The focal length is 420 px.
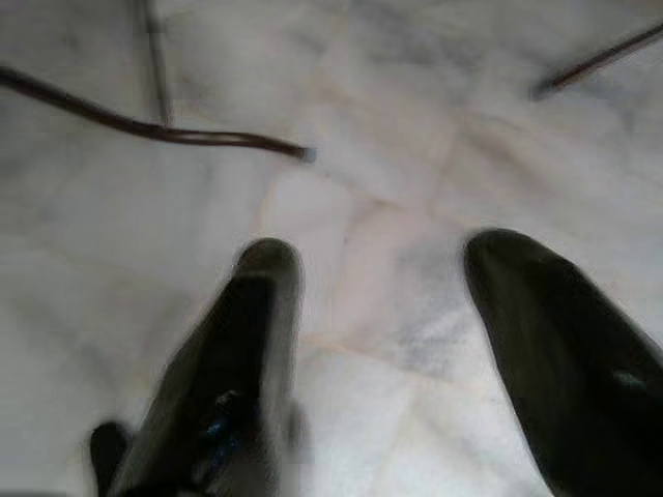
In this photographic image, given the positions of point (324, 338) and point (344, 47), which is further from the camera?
point (344, 47)

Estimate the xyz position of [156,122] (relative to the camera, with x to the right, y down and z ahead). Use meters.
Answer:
(-0.331, -0.233, 0.786)

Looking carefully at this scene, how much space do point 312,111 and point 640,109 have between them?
0.645 m

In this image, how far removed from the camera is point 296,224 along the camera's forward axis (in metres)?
0.684

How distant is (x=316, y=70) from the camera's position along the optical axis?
80.3cm

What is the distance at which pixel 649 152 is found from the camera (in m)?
0.804

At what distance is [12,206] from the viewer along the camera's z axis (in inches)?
31.20

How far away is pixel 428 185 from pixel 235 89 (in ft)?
1.331

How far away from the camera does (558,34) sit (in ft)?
2.722

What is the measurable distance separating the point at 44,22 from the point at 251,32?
1.385 feet

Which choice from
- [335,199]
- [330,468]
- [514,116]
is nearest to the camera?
[330,468]

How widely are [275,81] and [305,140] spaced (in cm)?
14.6

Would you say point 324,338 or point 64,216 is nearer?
point 324,338

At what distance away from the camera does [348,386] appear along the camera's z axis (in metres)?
0.615

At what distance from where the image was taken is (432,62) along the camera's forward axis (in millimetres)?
816

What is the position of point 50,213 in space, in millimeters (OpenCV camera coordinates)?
(-534, -60, 786)

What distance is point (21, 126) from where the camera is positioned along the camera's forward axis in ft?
2.666

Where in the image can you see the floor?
[373,123]
